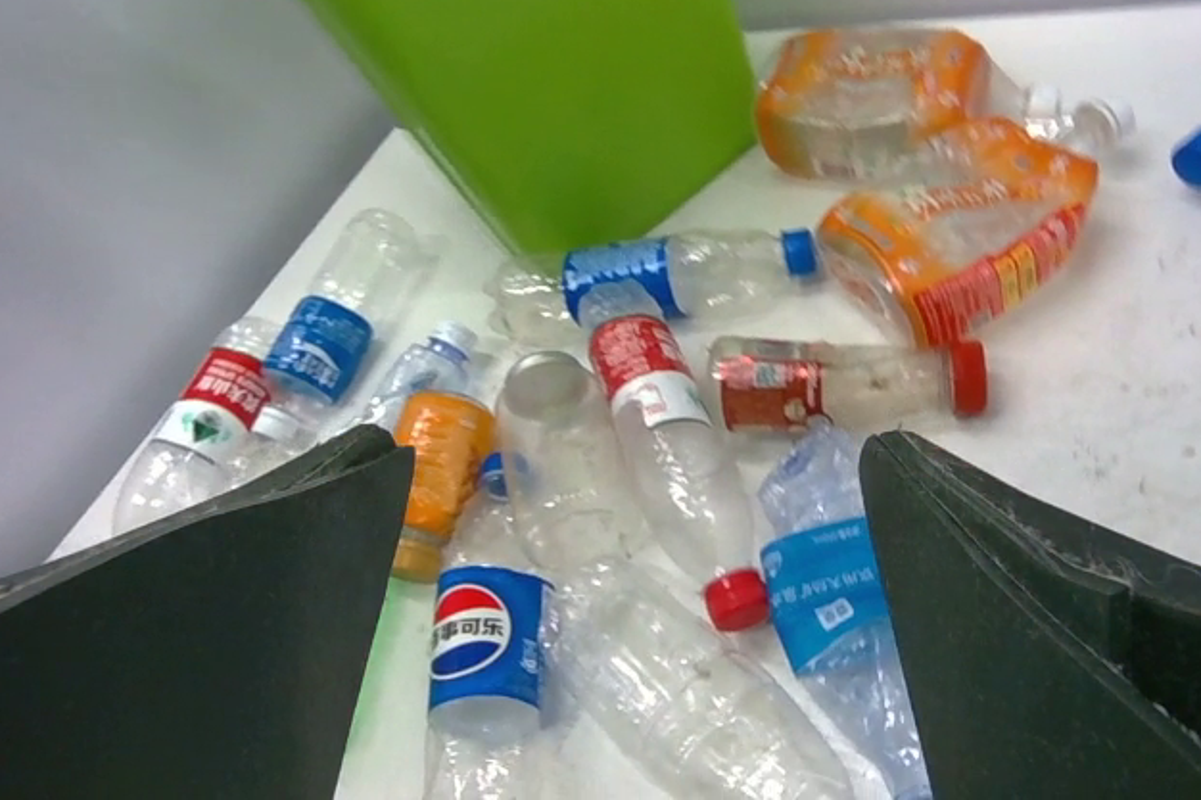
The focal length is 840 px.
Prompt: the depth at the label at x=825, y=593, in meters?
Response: 0.392 m

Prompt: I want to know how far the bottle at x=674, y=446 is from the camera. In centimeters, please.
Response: 44.4 cm

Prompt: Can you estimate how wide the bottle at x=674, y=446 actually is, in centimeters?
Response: 5.2 cm

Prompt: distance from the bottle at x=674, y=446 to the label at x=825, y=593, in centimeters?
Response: 10.8 cm

